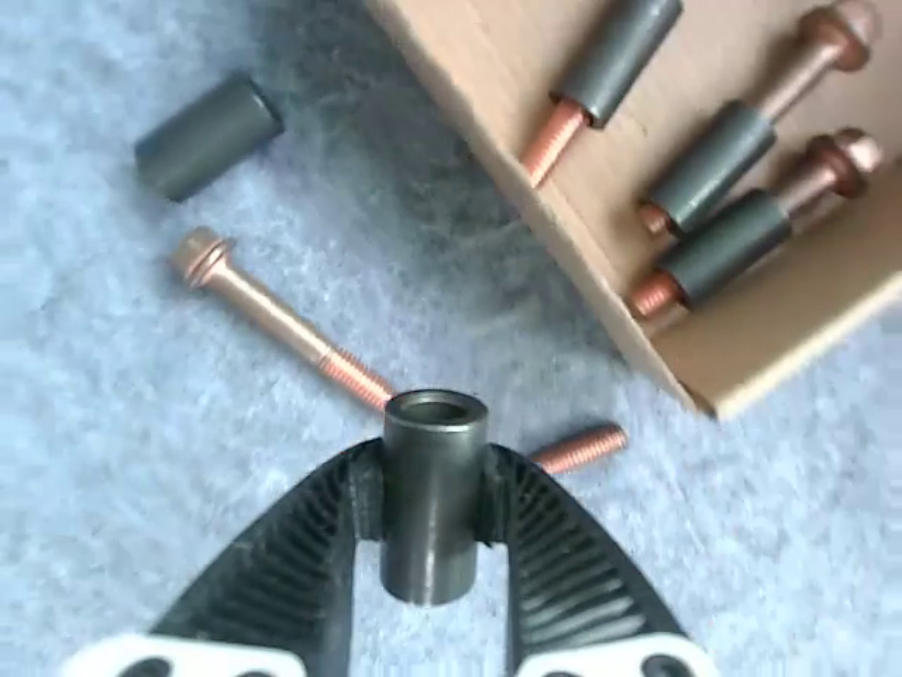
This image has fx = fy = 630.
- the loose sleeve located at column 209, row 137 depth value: 159 mm.
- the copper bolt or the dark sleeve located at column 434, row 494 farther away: The copper bolt.
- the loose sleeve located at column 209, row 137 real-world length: 38 mm.
